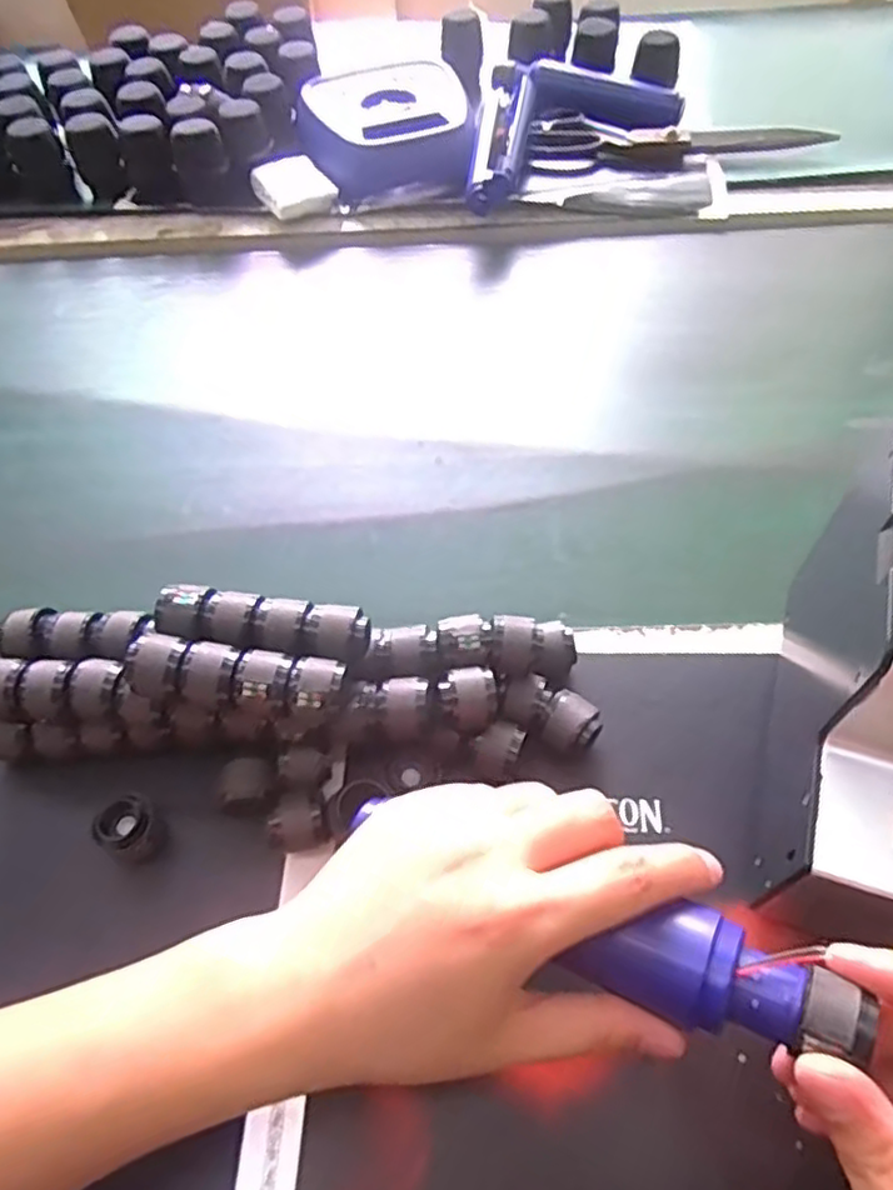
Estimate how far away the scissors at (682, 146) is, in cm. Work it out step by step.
Edge pixels: (528, 140), (838, 140)
Physical size parallel to the image plane: about 28.5 cm
Size in pixels = 838 - 528 = 310 px
Focal length: about 770 px
Distance from the camera = focal length * physical size / size in pixels = 770 * 28.5 / 310 = 70.8 cm
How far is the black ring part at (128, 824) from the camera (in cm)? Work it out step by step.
Edge pixels: (91, 829), (165, 829)
Physical size parallel to the image plane: about 3.6 cm
Size in pixels = 165 - 91 = 74 px
Distance from the camera = focal length * physical size / size in pixels = 770 * 3.6 / 74 = 37.5 cm
